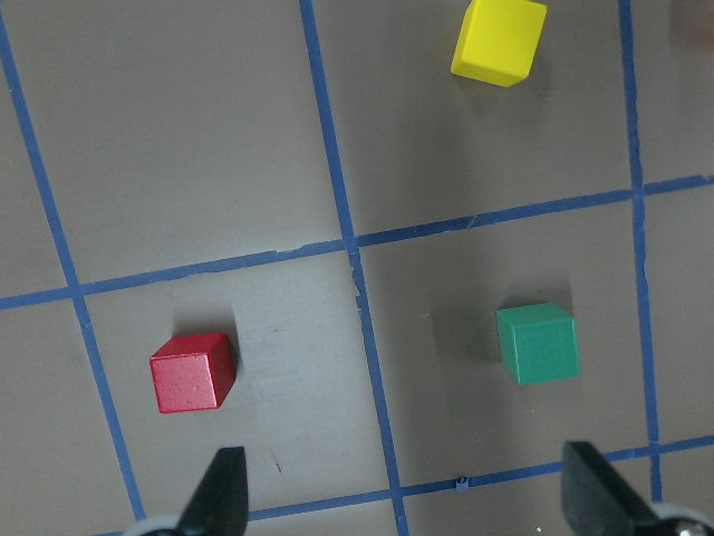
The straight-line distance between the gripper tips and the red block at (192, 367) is 0.284 metres.
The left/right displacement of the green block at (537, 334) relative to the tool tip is 0.122 metres right.
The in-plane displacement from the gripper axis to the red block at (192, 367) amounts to 0.145 metres left and 0.047 metres down.
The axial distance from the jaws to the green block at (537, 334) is 0.239 metres.
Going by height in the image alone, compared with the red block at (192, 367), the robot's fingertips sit lower.
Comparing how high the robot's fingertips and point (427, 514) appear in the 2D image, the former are higher.
